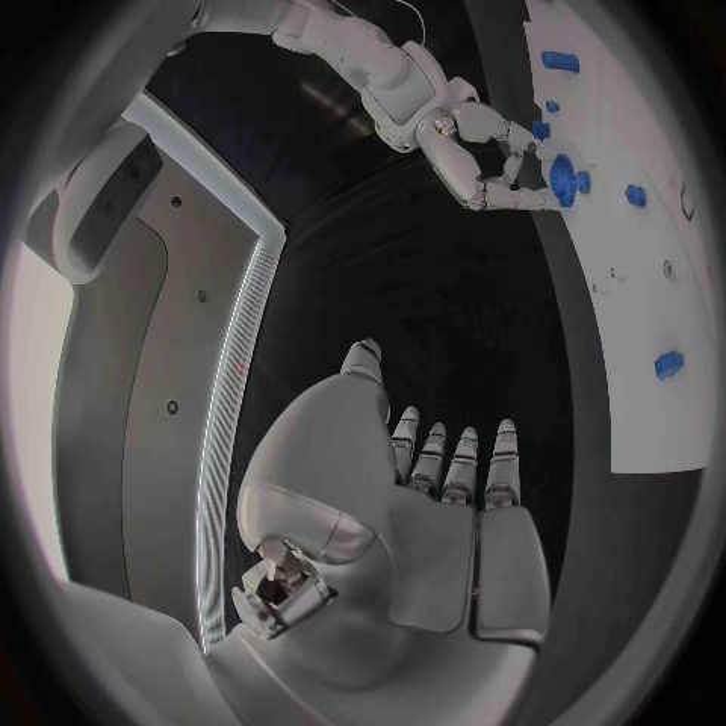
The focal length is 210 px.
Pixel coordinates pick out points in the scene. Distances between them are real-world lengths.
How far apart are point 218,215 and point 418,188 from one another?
129.8cm

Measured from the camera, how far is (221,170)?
94.8 centimetres

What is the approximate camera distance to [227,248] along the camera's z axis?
112.1cm

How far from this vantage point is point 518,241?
0.537m

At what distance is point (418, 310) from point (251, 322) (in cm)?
113.5

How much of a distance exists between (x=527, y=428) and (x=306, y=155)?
158.1cm

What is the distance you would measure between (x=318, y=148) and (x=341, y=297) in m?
0.866

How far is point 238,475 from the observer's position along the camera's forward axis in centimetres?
103.2

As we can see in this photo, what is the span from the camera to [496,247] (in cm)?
57.8

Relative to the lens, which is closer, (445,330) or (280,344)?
(445,330)

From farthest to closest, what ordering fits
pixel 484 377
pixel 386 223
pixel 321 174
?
pixel 321 174, pixel 386 223, pixel 484 377

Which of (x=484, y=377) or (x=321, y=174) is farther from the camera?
(x=321, y=174)

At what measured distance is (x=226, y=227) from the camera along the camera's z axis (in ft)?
3.594

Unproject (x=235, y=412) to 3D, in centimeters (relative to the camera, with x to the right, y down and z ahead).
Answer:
(-85.9, 25.3, 114.4)

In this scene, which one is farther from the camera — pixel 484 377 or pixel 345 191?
pixel 345 191

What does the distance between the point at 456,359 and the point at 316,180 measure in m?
1.320

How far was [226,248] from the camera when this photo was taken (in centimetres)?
111.3

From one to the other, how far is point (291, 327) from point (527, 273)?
3.567 ft

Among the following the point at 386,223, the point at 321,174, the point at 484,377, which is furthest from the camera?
the point at 321,174

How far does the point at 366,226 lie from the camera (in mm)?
964

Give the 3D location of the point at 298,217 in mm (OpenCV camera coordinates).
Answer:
(-554, -941, 1424)

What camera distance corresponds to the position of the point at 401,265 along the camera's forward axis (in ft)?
2.563

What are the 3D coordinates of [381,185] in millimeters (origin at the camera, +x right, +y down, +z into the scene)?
(82, -825, 1009)
